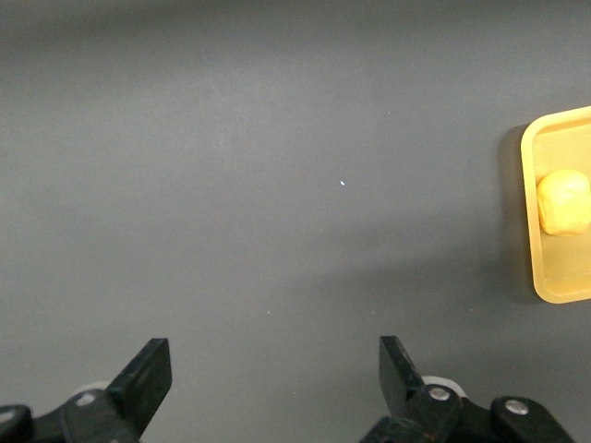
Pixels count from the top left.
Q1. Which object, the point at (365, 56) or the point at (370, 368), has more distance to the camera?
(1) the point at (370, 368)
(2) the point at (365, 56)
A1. (1) the point at (370, 368)

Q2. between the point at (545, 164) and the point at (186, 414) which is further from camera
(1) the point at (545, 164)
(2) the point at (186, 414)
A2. (2) the point at (186, 414)

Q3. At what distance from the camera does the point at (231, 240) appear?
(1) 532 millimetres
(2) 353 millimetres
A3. (1) 532 millimetres

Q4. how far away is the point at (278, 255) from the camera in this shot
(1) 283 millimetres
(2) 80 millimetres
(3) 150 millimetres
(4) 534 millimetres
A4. (4) 534 millimetres

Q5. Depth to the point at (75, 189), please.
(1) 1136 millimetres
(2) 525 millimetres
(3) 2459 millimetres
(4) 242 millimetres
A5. (2) 525 millimetres

